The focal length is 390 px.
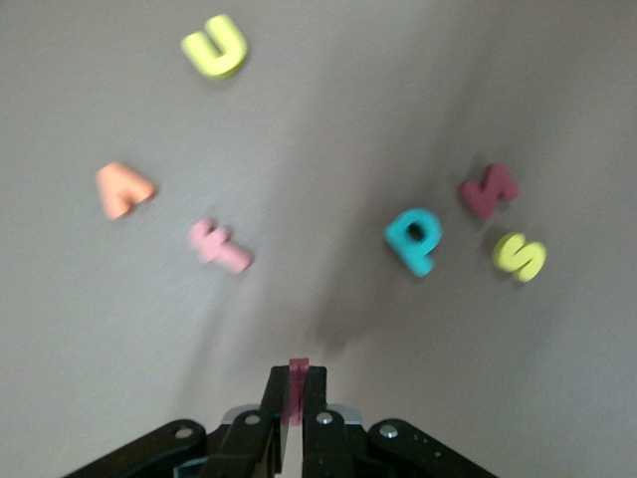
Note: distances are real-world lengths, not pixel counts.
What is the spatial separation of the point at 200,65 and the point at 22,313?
15.8 cm

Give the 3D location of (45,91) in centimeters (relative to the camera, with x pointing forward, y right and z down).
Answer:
(19.1, -13.8, -7.6)

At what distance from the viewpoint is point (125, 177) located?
0.190 m

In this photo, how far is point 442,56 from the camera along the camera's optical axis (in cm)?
19.9

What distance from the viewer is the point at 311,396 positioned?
0.135m

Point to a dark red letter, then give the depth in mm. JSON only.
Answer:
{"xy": [488, 190], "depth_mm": 199}

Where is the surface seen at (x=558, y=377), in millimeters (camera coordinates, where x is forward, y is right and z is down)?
(214, 133, 75)

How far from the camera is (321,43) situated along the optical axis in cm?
19.6

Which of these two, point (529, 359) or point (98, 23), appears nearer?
point (98, 23)

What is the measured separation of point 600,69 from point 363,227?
15.1cm

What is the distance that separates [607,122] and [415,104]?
4.14 inches

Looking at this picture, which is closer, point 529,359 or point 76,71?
point 76,71

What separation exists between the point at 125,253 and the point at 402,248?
144mm

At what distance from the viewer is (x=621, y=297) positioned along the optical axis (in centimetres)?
21.2

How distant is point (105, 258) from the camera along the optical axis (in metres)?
0.199

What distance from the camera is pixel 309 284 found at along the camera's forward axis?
20.5 cm

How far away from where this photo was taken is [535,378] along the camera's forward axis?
0.702 ft
